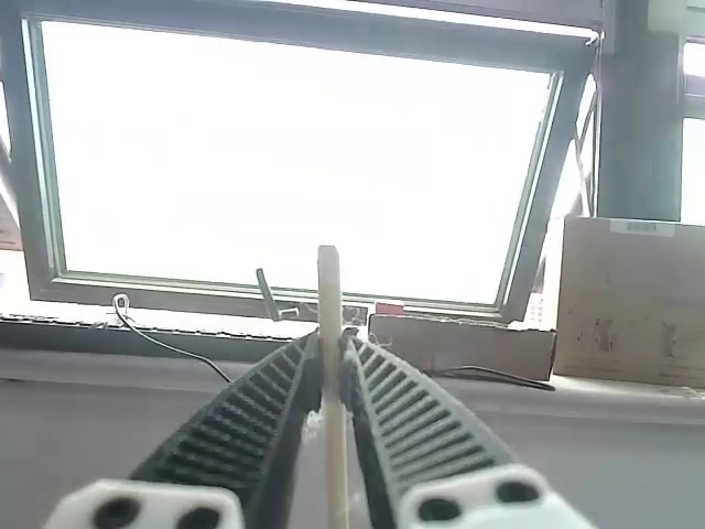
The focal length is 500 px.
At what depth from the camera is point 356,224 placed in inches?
33.60

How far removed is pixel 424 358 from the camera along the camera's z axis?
19.16 inches

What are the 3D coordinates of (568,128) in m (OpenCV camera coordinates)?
(0.333, -0.208, 0.772)

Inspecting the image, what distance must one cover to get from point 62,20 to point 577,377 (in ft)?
2.794

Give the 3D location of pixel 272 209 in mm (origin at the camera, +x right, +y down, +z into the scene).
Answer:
(-138, -91, 850)

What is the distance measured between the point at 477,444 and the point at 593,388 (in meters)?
0.501

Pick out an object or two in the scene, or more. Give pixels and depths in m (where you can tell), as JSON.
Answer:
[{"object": "bright window", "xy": [299, 144]}, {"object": "cardboard box", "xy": [633, 303], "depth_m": 0.564}]

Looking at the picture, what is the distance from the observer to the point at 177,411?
1.594 feet

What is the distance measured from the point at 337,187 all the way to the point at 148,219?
330mm

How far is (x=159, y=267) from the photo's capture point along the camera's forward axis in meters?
0.874

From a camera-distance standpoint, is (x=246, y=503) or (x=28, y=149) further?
(x=28, y=149)

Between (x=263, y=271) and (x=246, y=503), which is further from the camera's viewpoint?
(x=263, y=271)

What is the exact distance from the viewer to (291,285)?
34.71 inches

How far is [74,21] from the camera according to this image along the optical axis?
0.729 meters

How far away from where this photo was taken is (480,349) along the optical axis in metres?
0.487

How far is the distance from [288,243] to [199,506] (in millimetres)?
802

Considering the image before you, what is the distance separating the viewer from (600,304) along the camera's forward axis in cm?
56.8

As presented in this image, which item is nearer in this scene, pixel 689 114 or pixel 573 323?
pixel 573 323
